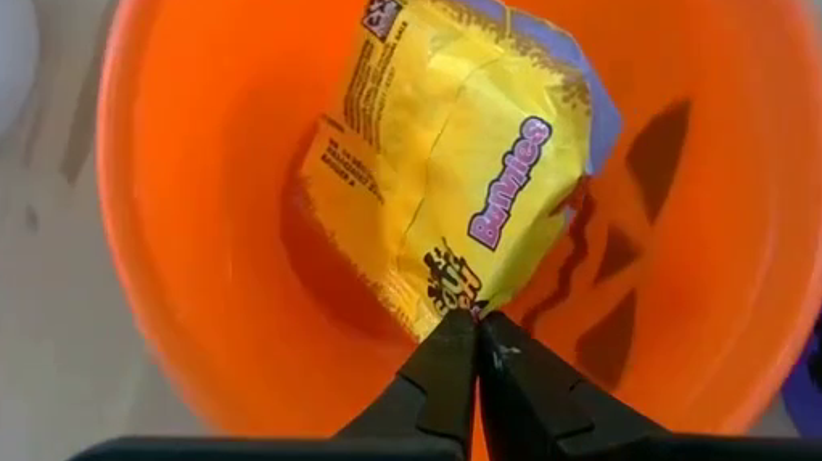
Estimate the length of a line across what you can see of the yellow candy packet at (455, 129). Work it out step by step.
True size ~ 6.8 cm
Opposite edges: (372, 288), (518, 11)
Size in pixels = sqrt((518 - 372)**2 + (288 - 11)**2) = 313 px
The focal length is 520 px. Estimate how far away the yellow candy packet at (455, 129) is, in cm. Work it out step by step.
Distance from the camera = focal length * true size / size in pixels = 520 * 6.8 / 313 = 11.3 cm
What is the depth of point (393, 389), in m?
0.069
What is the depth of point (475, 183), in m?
0.103
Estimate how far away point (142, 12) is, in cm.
9.5
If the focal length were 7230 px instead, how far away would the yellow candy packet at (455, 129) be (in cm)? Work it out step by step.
Distance from the camera = focal length * true size / size in pixels = 7230 * 6.8 / 313 = 157.1 cm
